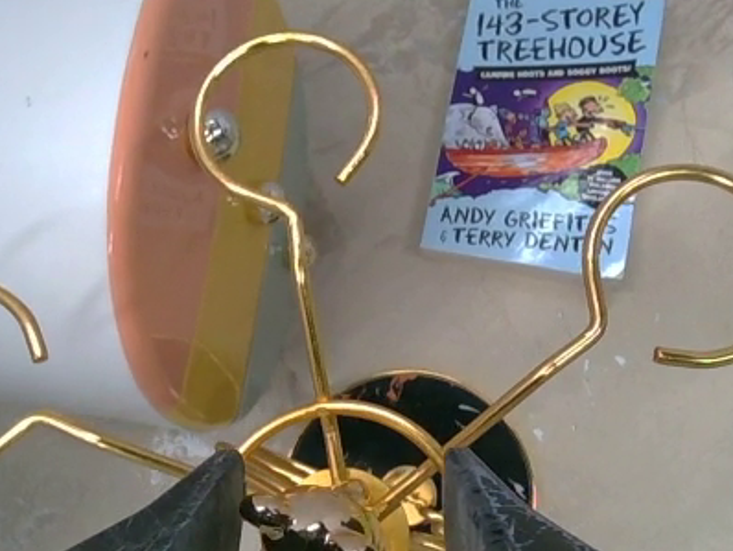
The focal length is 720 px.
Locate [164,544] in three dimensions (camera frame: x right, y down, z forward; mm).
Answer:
(-26, 35, 91)

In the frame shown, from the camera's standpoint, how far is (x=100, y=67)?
0.253 metres

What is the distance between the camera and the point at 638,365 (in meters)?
0.455

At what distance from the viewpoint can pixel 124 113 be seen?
0.249m

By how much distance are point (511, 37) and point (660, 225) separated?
0.536 feet

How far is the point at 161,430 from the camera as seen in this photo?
47.5 centimetres

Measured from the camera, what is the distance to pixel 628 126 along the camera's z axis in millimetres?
473

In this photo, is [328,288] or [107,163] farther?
[328,288]

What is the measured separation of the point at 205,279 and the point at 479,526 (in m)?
0.234

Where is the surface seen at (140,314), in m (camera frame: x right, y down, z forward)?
(-0.082, 0.014, 0.261)

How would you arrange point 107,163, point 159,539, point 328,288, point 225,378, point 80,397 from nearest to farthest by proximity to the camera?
point 159,539 → point 107,163 → point 80,397 → point 225,378 → point 328,288

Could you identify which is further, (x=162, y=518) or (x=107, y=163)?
(x=107, y=163)

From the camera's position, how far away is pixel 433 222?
0.474m

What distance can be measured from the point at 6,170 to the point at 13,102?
2.4cm

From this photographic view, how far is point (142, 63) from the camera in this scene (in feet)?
0.833

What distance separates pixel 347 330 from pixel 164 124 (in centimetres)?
23.9

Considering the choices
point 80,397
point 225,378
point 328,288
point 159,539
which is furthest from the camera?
point 328,288

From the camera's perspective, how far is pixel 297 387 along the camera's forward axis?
47.4cm

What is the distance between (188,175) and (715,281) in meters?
0.350

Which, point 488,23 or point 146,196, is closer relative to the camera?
point 146,196

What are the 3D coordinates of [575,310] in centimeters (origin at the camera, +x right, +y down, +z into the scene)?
(13.8, 2.4, 46.9)

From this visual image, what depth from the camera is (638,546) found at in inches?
16.73

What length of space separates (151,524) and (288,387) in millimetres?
378
